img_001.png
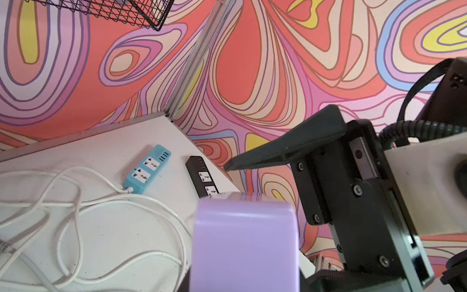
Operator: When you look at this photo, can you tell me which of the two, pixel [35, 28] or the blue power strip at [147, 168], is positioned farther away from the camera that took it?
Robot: the blue power strip at [147, 168]
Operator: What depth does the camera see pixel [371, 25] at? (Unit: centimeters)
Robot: 56.6 cm
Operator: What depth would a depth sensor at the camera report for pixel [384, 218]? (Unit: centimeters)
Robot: 13.9 cm
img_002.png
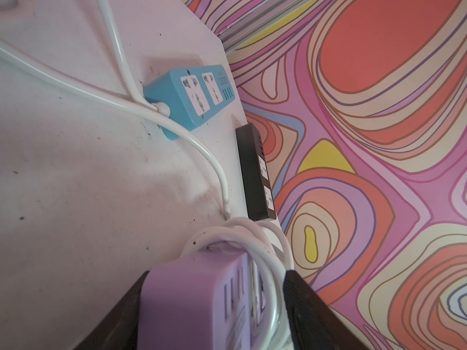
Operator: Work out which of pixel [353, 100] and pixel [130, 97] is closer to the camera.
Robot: pixel [130, 97]
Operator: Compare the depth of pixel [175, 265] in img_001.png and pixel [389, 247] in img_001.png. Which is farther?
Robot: pixel [175, 265] in img_001.png
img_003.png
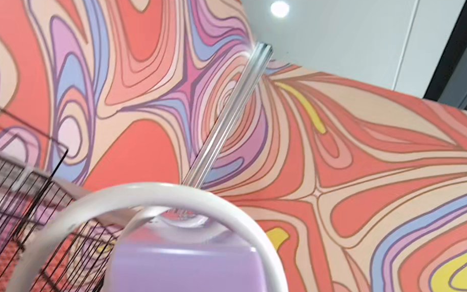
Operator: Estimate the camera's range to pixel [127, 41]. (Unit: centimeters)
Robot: 52.4 cm
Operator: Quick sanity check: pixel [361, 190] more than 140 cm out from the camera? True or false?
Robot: false
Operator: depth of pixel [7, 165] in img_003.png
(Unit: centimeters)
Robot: 35.5 cm
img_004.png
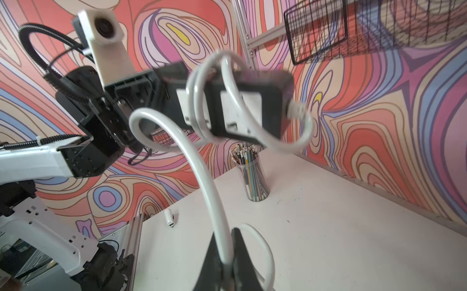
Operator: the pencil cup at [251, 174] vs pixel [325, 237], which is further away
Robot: the pencil cup at [251, 174]
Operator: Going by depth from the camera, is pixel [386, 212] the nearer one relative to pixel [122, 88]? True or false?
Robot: false
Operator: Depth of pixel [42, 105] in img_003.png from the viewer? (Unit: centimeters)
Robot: 42.6 cm
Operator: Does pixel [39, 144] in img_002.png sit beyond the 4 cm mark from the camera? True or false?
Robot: true
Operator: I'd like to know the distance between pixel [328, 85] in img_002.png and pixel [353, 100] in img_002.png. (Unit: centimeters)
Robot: 5.9 cm
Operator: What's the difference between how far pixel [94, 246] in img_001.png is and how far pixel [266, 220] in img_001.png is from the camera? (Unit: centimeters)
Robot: 37.3 cm
